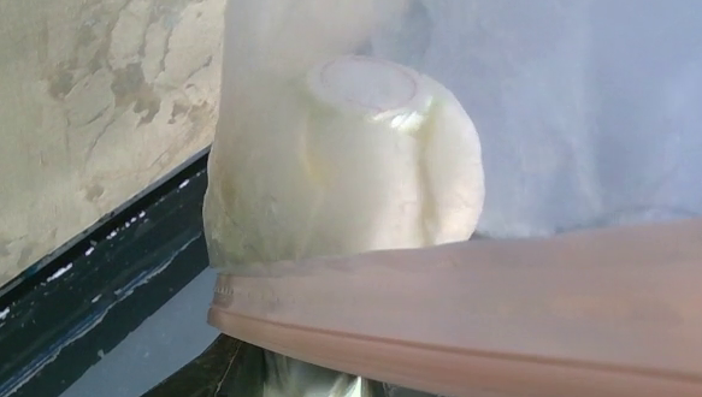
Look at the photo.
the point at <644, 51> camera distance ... 0.308 meters
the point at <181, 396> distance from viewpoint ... 0.082 meters
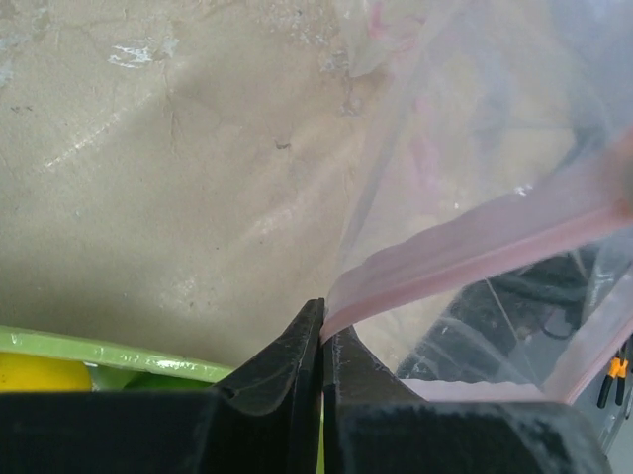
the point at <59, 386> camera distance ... 0.198 meters
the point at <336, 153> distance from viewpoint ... 0.366 meters
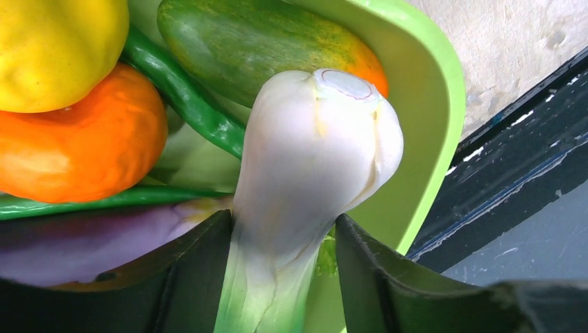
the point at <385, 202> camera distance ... 0.193 meters
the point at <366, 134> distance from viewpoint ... 0.111 meters
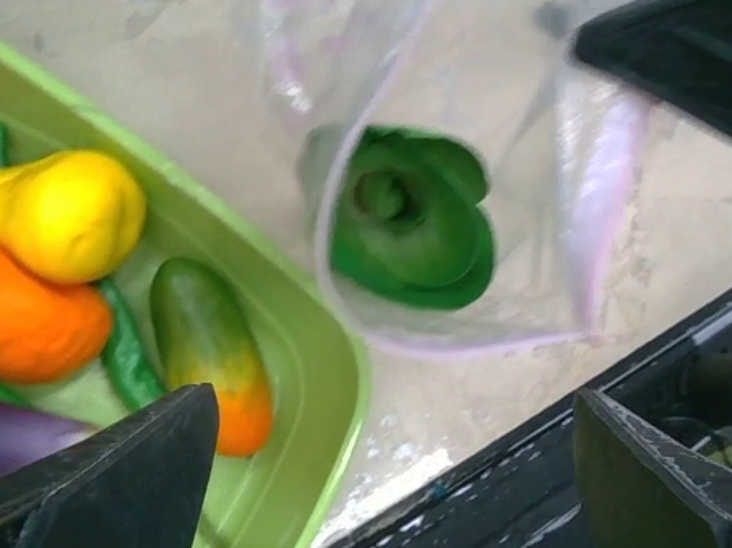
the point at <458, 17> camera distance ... 0.603 meters
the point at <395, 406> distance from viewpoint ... 0.503 meters
